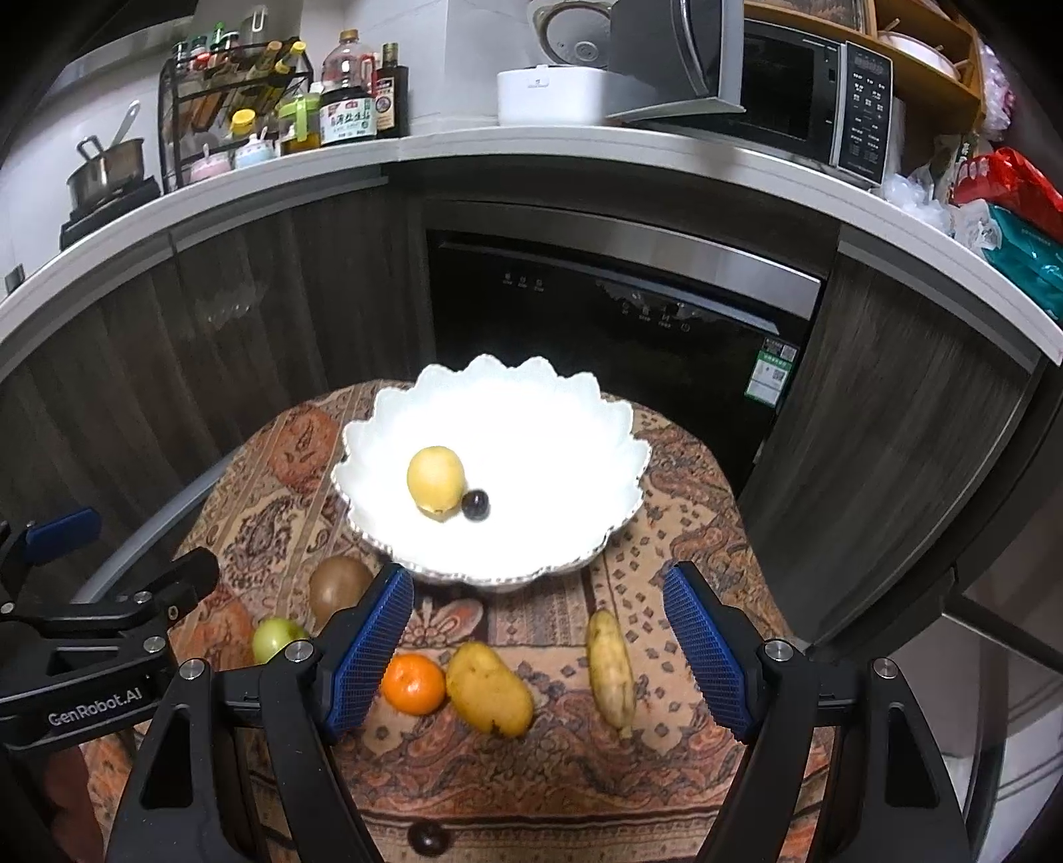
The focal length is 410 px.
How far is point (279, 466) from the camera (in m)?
0.419
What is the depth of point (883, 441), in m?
0.383
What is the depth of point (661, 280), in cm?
45.9
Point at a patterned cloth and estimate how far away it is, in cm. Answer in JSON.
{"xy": [570, 789], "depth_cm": 20.6}
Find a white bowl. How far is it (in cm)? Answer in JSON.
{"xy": [555, 457], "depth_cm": 42.8}
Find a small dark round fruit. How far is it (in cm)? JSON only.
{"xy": [474, 504], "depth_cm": 36.1}
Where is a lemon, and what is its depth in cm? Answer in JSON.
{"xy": [433, 474], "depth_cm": 35.6}
